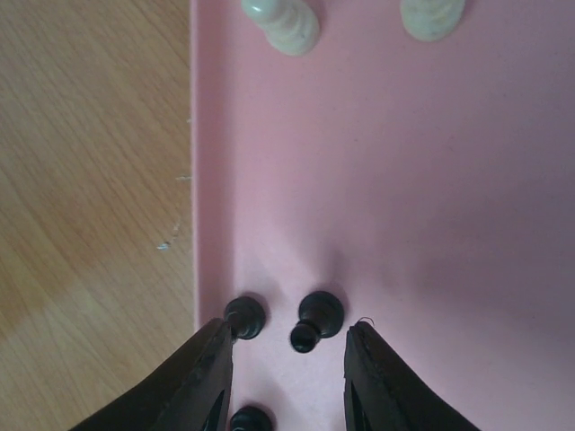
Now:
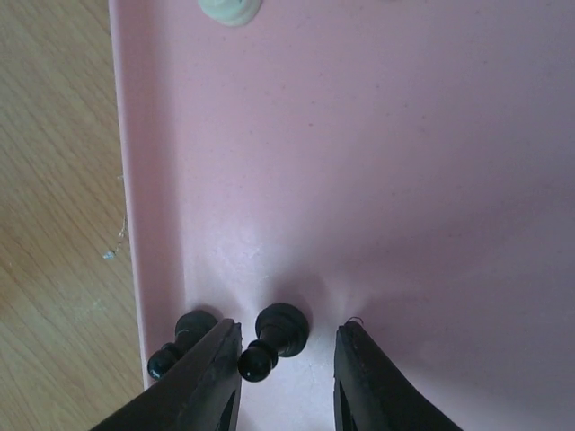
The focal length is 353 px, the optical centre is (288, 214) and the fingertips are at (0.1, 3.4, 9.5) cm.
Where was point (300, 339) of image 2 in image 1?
[337, 322]
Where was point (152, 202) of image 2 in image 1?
[212, 200]
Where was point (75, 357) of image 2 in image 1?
[124, 339]
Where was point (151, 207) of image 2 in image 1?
[211, 205]
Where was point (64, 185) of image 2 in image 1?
[126, 184]
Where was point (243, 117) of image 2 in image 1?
[297, 131]
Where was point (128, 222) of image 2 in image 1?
[192, 216]
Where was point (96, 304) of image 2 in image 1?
[148, 290]
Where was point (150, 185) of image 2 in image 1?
[211, 186]
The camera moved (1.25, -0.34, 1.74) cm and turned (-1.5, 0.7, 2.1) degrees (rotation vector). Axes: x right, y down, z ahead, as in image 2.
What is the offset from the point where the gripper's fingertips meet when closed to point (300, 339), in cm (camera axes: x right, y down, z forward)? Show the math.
In image 1: (337, 322)
Lens distortion: small
With the camera's turn undone = (337, 322) rotated by (1.5, -0.7, -2.1) degrees = (336, 310)
Parallax in x = 336 - 300 = 36 px
Pixels from centre = 336 - 288 = 48 px
Depth = (focal length × move right - pixels from centre × move ahead) / parallax = (353 × 1.25 - 48 × 1.74) / 36 = (441.25 - 83.52) / 36 = 357.73 / 36 = 9.9 cm
Right of the camera = (x - centre x) × depth / focal length = (300 - 288) × 9.9 / 353 = 0.3 cm
Down from the camera = (y - centre y) × depth / focal length = (339 - 214) × 9.9 / 353 = 3.5 cm
From the fingertips = (right, down, depth) - fingertips = (0.3, 3.5, 9.9) - (0.1, 3.4, 9.5) = (0.2, 0.1, 0.4) cm
Would the fingertips close on that exact spot? yes
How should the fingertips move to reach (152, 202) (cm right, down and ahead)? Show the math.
In image 1: (212, 200)
Lens distortion: small
With the camera's turn undone = (212, 200) rotated by (1.5, -0.7, -2.1) degrees = (207, 194)
Parallax in x = 207 - 152 = 55 px
Pixels from centre = 207 - 288 = -81 px
Depth = (focal length × move right - pixels from centre × move ahead) / parallax = (353 × 1.25 - (-81) × 1.74) / 55 = (441.25 - (-140.94)) / 55 = 582.19 / 55 = 10.6 cm
Right of the camera = (x - centre x) × depth / focal length = (152 - 288) × 10.6 / 353 = -4.1 cm
Down from the camera = (y - centre y) × depth / focal length = (202 - 214) × 10.6 / 353 = -0.4 cm
From the fingertips = (right, down, depth) - fingertips = (-4.1, -0.4, 10.6) - (0.1, 3.4, 9.5) = (-4.2, -3.8, 1.1) cm
Would the fingertips close on that exact spot? no
